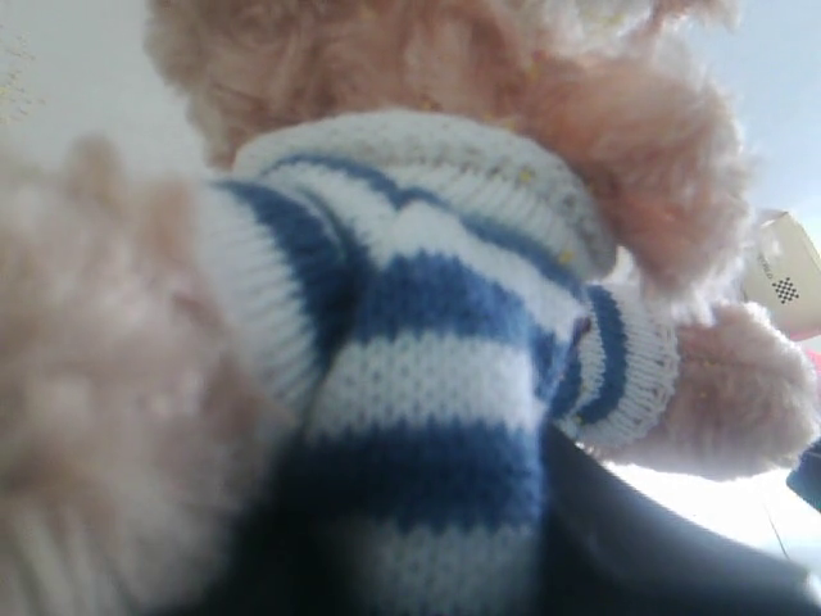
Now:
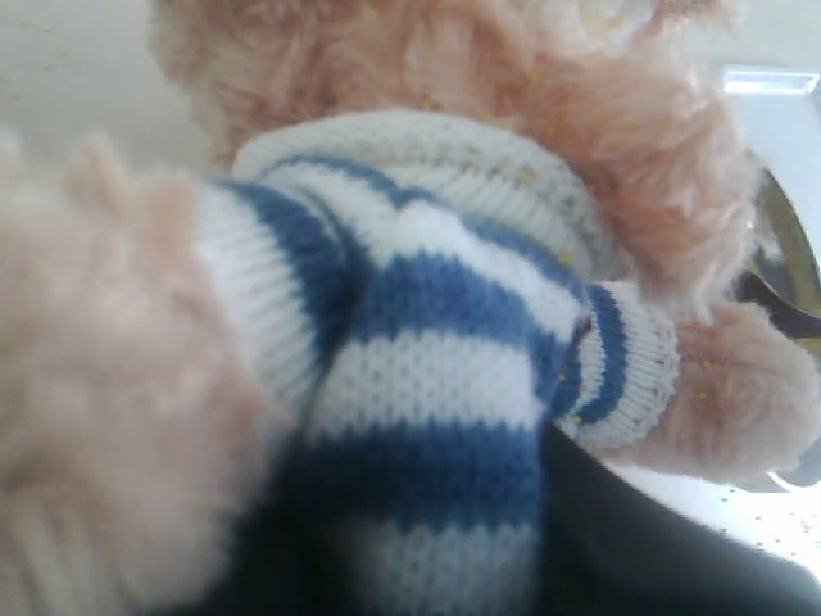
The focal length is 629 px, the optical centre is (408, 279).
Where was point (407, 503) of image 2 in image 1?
moved
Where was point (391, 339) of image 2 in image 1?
moved
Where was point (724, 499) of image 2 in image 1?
hidden
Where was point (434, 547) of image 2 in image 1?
moved
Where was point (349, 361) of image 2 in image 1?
moved
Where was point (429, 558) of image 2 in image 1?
moved
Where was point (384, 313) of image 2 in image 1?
moved
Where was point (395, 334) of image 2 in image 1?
moved
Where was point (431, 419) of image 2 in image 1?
moved
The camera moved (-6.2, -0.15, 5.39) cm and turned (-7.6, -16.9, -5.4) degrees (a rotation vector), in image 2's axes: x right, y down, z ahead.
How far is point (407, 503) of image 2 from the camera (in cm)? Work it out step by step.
Match in image 1: it moved, so can't triangulate
Depth by eye ≈ 7.0 cm
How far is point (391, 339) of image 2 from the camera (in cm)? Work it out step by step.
Match in image 1: it moved, so can't triangulate
Depth by eye ≈ 7.4 cm
